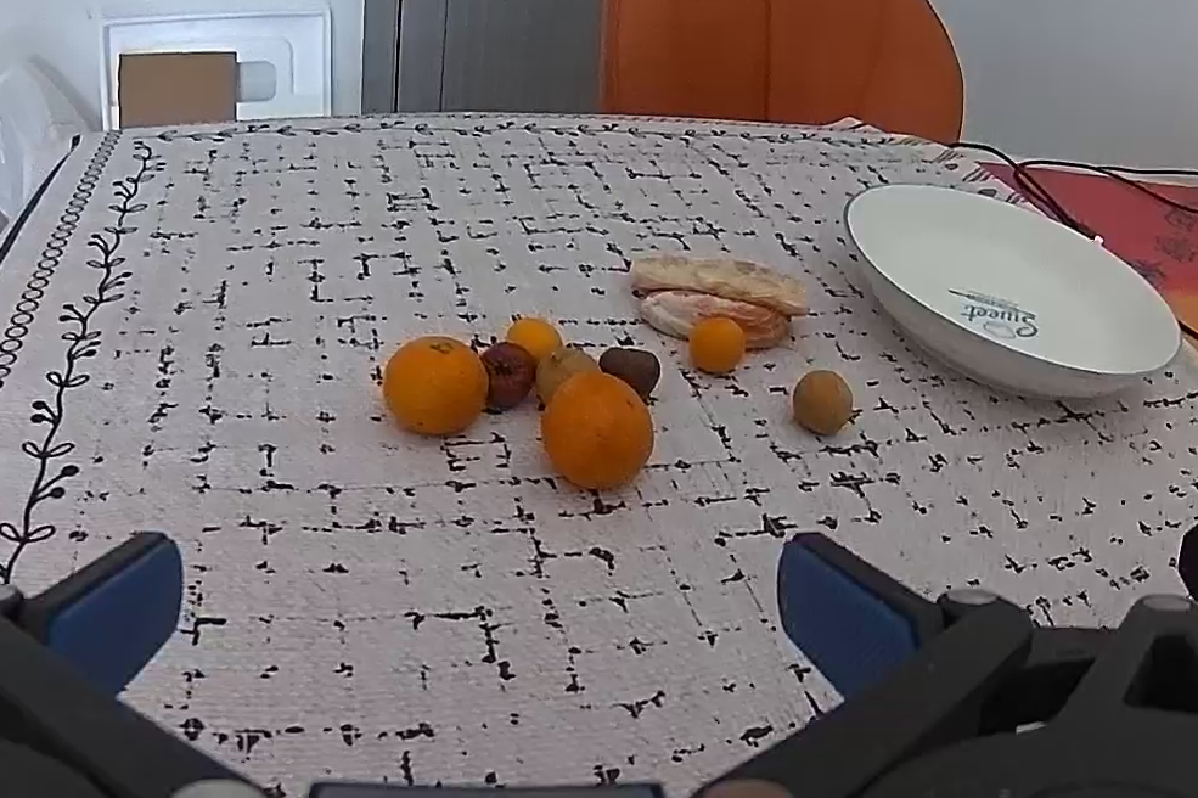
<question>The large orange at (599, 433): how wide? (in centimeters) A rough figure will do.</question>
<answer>4 centimeters.</answer>
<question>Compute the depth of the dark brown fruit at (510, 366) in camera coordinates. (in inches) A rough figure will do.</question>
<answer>14 inches.</answer>
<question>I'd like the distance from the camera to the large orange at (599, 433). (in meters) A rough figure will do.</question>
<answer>0.31 meters.</answer>
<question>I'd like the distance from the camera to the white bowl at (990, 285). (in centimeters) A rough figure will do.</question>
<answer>48 centimeters.</answer>
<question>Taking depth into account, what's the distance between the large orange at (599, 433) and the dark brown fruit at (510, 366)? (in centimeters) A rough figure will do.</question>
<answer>6 centimeters.</answer>
